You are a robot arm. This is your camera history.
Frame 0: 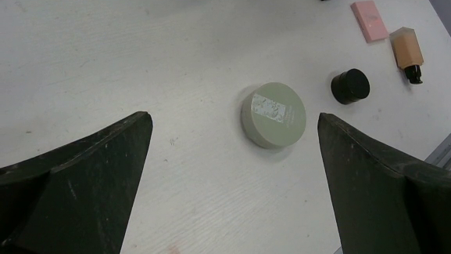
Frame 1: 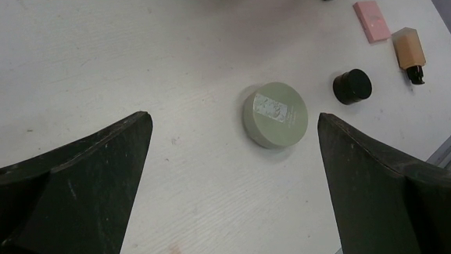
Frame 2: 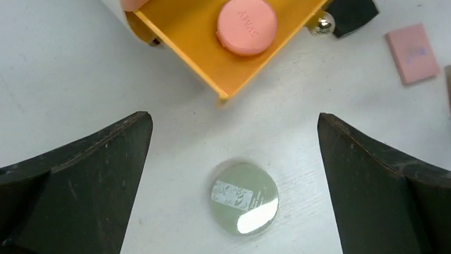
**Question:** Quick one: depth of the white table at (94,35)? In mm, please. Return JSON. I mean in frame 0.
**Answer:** {"value_mm": 316}

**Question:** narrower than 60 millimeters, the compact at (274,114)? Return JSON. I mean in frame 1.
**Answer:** {"value": false}

